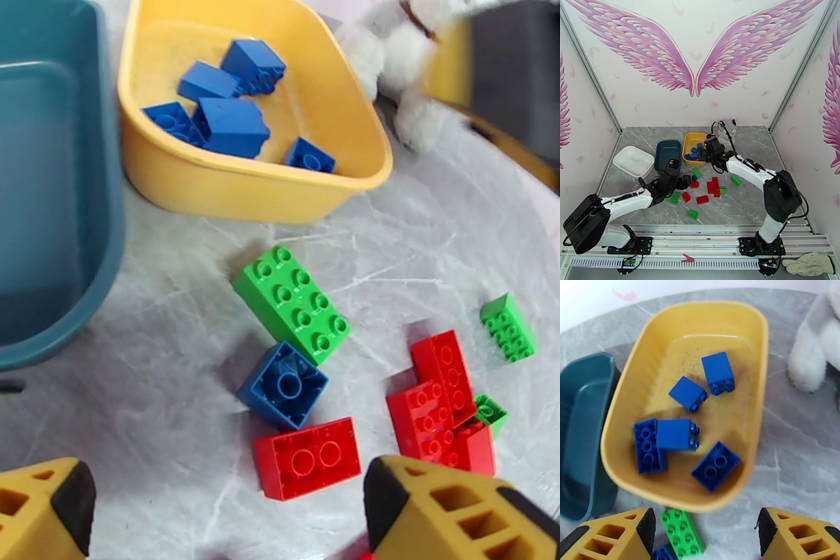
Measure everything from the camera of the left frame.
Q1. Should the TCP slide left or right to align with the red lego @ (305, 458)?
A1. Right

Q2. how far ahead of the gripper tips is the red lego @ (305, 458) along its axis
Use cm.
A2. 5.6 cm

